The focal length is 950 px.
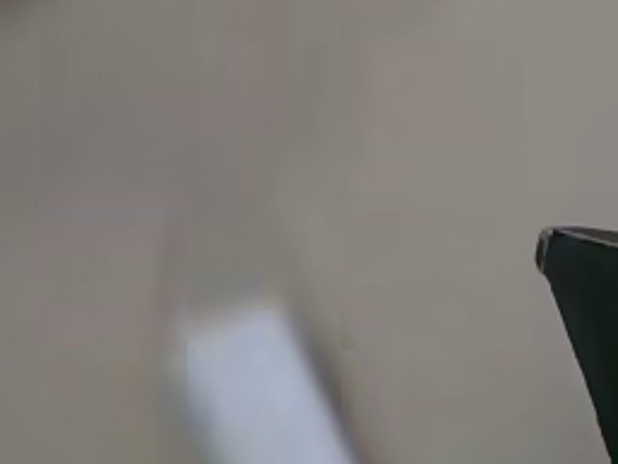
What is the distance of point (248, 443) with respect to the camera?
17.4 centimetres

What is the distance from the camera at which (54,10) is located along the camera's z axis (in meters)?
0.212

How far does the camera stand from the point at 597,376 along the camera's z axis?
10.0cm

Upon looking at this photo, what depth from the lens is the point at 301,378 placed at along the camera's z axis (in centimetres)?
17.9

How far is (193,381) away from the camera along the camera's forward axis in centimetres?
17.5
